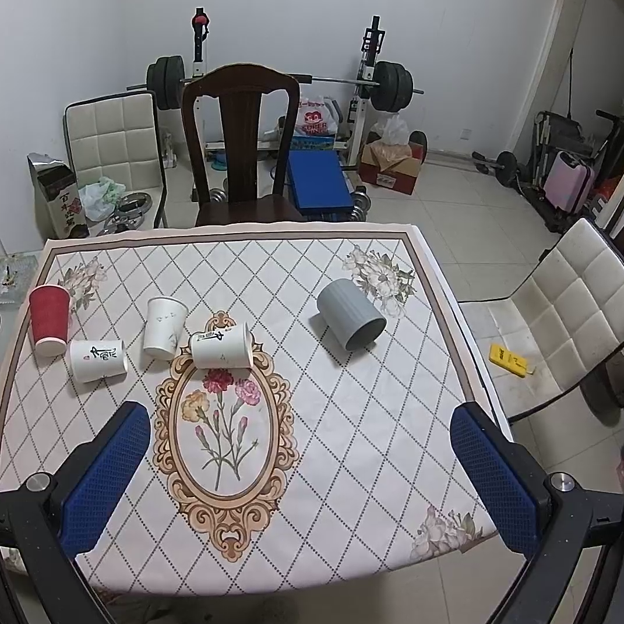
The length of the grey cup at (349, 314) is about 12.6 cm.
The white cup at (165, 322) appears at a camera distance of 54.5 cm.
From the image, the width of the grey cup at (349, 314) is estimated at 7.8 cm.
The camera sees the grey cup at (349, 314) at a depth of 56.8 cm.
